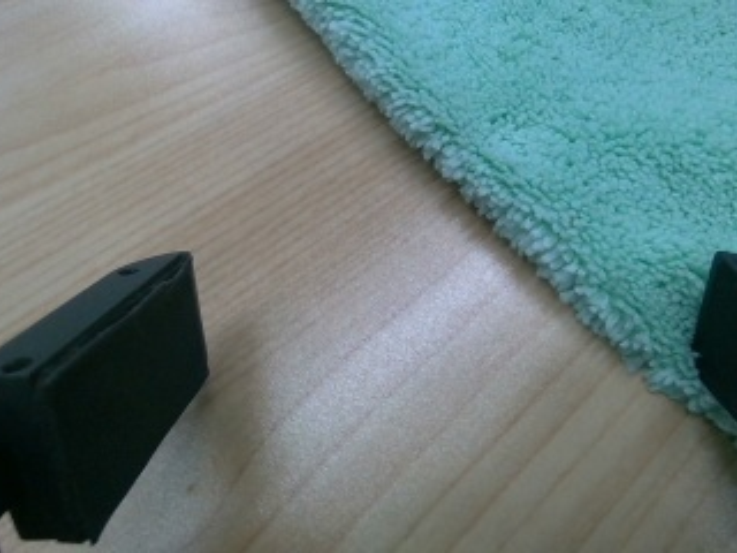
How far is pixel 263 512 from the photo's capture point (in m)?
0.091

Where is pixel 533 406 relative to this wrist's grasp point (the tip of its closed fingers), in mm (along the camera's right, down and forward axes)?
(11, 17, -19)

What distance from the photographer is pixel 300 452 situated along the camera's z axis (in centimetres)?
9.4

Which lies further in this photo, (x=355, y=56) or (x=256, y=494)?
(x=355, y=56)

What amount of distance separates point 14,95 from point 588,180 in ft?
0.481

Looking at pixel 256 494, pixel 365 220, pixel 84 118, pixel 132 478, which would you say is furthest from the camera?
pixel 84 118

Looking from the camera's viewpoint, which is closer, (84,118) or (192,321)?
(192,321)

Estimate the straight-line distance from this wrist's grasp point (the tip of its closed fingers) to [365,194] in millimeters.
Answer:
34

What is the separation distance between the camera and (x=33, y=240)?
121 millimetres

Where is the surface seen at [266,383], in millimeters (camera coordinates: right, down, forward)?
(-20, 21, 101)

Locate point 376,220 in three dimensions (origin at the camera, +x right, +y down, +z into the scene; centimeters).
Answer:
(0.2, -1.3, 11.4)

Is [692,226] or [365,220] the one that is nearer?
[692,226]

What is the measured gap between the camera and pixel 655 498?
0.084 meters

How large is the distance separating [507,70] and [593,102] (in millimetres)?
19

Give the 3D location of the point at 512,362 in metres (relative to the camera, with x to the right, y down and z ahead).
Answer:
(0.028, 0.017, 0.097)

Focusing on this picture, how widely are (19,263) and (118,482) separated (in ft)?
0.240

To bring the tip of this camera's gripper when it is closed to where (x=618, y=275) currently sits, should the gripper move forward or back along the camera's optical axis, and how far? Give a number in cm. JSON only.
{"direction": "back", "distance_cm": 2.7}

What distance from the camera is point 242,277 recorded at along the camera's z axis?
0.364 ft

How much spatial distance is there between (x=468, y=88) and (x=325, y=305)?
55mm

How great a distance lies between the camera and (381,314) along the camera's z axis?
0.104 m

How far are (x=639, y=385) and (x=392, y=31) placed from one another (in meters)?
0.094

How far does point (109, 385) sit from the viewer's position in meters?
0.067

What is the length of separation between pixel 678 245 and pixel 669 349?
0.019m

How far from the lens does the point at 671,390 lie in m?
0.086

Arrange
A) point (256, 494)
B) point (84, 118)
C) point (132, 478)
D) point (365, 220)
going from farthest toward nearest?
1. point (84, 118)
2. point (365, 220)
3. point (256, 494)
4. point (132, 478)

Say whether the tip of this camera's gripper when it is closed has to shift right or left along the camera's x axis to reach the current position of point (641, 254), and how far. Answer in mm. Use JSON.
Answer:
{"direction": "right", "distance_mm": 28}

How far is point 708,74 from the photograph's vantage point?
10.1cm
